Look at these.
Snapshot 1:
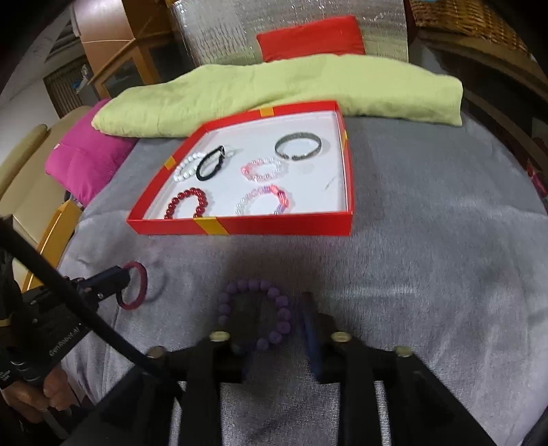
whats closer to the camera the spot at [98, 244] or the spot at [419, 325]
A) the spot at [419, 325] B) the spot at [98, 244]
A) the spot at [419, 325]
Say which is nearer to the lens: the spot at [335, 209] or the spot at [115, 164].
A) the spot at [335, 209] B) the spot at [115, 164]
A) the spot at [335, 209]
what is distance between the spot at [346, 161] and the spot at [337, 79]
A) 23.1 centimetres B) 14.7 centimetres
A) 23.1 centimetres
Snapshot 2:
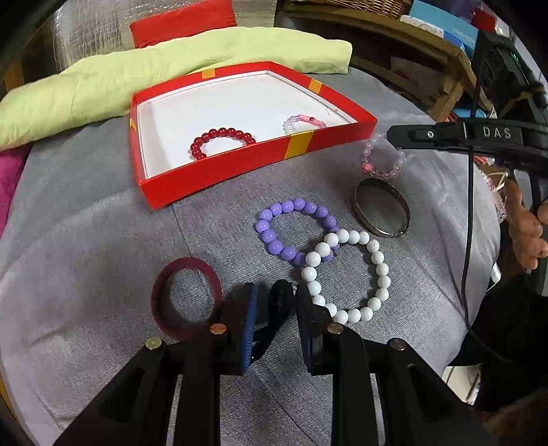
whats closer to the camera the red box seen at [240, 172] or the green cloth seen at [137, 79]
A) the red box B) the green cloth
A) the red box
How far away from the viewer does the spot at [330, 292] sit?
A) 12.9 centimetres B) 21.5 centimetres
A) 12.9 centimetres
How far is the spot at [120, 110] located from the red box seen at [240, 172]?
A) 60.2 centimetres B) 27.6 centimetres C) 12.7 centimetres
B) 27.6 centimetres
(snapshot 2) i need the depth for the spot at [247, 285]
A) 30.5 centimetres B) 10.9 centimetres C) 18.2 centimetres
B) 10.9 centimetres
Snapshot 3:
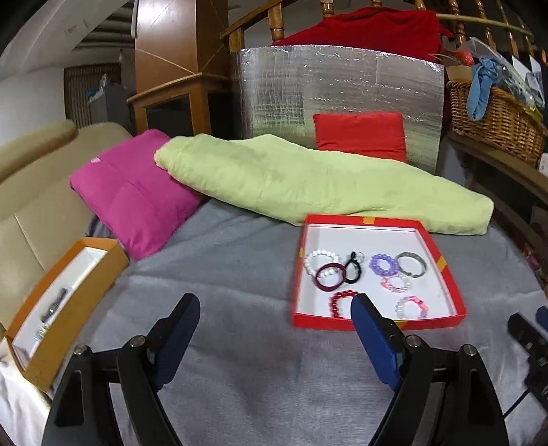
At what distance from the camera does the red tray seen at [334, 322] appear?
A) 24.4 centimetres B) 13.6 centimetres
A) 24.4 centimetres
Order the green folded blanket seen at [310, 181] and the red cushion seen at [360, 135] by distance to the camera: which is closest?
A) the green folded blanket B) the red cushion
A) the green folded blanket
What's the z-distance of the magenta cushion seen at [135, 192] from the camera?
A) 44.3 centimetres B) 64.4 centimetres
A) 44.3 centimetres
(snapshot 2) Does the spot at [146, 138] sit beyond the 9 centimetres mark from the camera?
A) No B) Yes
B) Yes
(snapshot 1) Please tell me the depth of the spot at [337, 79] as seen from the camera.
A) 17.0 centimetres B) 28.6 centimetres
B) 28.6 centimetres
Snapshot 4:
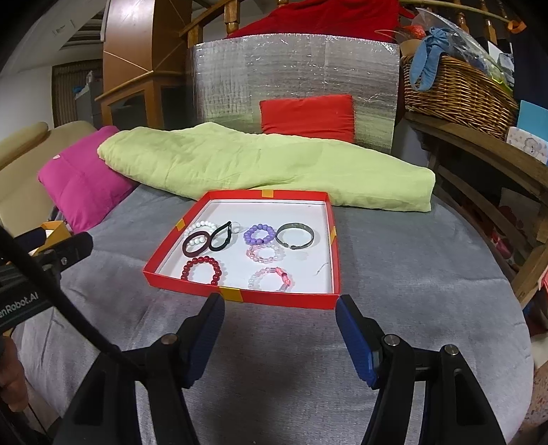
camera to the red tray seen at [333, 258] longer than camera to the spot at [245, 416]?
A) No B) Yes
B) Yes
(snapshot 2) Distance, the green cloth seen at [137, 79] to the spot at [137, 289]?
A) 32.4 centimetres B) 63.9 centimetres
A) 32.4 centimetres
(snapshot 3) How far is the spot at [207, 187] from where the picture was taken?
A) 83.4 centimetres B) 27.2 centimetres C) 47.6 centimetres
C) 47.6 centimetres
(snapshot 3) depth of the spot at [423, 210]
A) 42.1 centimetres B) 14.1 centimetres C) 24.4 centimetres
A) 42.1 centimetres
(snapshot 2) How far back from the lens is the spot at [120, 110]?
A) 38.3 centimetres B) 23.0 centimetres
B) 23.0 centimetres
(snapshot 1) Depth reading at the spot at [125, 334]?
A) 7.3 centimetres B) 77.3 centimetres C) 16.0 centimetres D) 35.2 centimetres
C) 16.0 centimetres
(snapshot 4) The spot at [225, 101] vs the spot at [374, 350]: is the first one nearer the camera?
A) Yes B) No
B) No
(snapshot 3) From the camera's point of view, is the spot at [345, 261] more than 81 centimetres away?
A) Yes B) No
B) No
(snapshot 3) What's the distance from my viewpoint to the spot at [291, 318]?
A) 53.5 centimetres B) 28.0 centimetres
B) 28.0 centimetres
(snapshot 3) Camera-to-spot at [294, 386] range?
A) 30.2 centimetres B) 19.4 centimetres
B) 19.4 centimetres
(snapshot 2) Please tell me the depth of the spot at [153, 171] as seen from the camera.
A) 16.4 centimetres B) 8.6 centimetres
A) 16.4 centimetres
